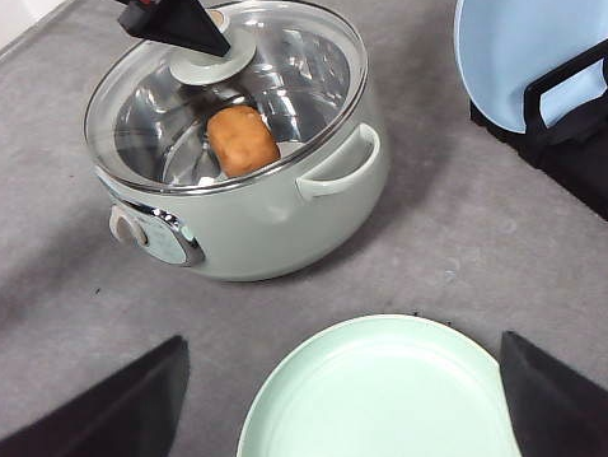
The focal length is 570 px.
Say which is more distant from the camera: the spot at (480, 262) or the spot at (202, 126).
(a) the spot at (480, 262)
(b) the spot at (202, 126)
b
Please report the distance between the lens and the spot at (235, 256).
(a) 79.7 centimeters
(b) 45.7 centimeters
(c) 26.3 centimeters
b
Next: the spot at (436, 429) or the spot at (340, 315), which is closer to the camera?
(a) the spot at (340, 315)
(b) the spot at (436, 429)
b
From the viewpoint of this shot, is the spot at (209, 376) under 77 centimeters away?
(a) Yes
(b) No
a
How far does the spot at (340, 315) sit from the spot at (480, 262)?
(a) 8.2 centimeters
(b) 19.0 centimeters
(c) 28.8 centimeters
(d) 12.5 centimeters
d
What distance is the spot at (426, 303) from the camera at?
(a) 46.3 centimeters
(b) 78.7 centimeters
a
